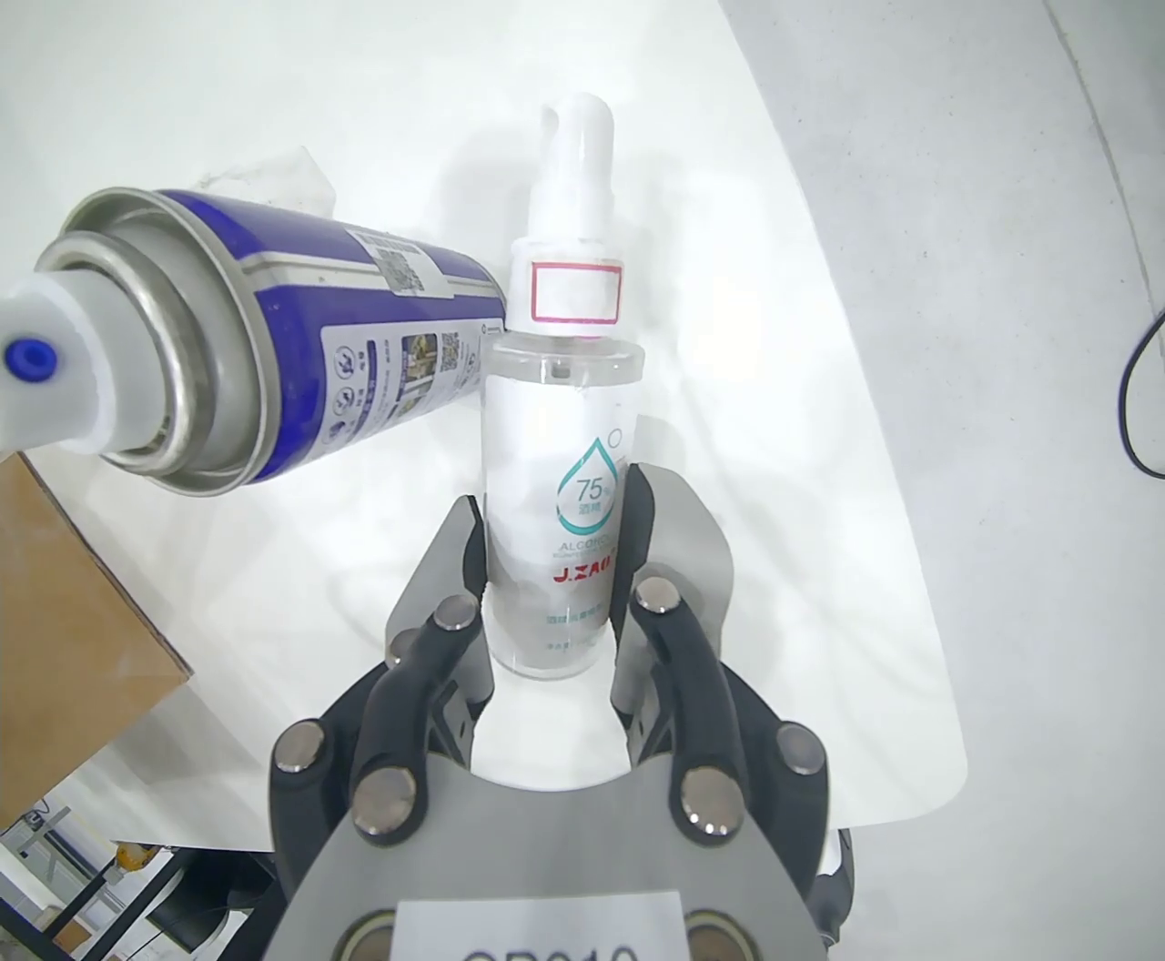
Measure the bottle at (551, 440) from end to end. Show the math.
True size ≈ 12.9 cm
Endpoints: (521, 673), (596, 98)
Size in pixels = √((596 − 521)² + (673 − 98)²) = 580 px
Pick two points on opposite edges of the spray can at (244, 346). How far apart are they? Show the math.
True size ≈ 4.5 cm
Endpoints: (213, 494), (273, 208)
Size in pixels = √((273 − 213)² + (494 − 208)²) = 292 px
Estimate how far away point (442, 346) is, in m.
0.098
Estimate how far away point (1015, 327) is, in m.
0.541
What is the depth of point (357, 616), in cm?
21.0
